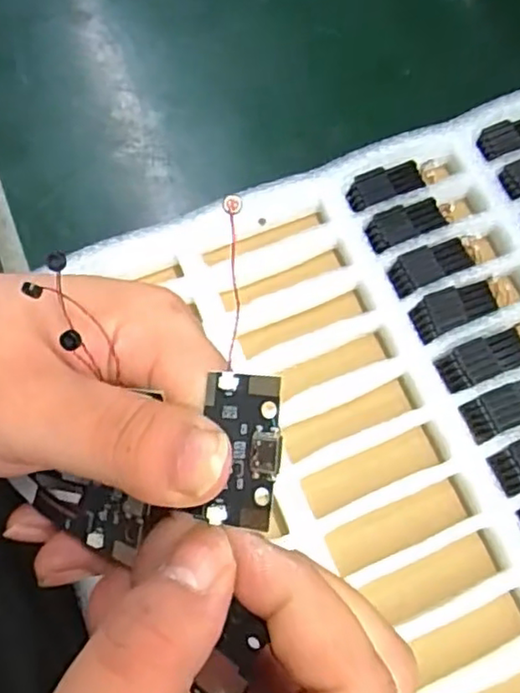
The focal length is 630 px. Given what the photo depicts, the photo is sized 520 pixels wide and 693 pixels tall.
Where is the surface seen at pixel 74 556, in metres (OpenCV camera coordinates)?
(-0.052, 0.059, 0.181)

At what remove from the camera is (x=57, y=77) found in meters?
0.41

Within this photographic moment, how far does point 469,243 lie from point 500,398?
0.285 feet

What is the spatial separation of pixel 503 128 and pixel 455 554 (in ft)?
0.73

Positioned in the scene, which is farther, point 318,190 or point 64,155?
point 64,155

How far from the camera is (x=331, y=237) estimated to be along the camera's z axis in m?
0.32

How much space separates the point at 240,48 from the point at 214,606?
15.12 inches

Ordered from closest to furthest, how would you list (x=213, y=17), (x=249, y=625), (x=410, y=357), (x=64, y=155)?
(x=249, y=625) < (x=410, y=357) < (x=64, y=155) < (x=213, y=17)

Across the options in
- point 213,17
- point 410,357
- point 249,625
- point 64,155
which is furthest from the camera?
point 213,17

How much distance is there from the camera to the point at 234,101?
1.342ft

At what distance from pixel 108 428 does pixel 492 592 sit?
0.646 feet

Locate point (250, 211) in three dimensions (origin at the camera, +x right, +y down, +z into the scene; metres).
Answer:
(-0.005, -0.068, 0.316)

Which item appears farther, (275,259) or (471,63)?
(471,63)

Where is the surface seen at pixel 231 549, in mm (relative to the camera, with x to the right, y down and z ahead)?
(-7, 46, 148)

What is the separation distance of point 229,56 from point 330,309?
21.1cm

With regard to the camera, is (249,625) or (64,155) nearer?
(249,625)

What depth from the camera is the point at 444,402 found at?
0.29m

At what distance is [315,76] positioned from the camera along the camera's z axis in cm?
41.9

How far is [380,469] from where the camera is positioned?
29.8 centimetres

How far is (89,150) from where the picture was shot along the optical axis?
393 millimetres

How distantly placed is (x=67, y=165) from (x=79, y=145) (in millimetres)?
15

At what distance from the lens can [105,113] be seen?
0.40 meters

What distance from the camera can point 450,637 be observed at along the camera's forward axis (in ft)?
0.92
